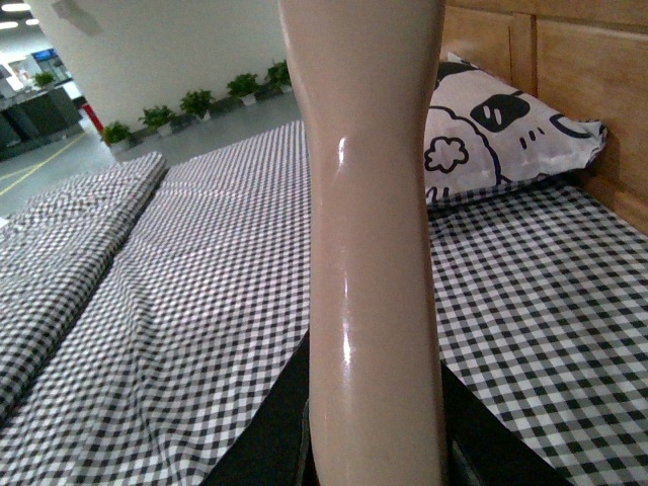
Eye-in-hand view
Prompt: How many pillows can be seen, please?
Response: One pillow

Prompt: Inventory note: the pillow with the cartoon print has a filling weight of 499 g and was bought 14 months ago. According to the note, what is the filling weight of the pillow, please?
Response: 499 g

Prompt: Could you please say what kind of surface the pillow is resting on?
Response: A bed with a checkered cover

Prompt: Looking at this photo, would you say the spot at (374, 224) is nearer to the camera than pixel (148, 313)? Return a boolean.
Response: True

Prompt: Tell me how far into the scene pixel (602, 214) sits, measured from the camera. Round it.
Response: 23 in

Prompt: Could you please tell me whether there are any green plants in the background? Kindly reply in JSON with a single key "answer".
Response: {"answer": "yes"}

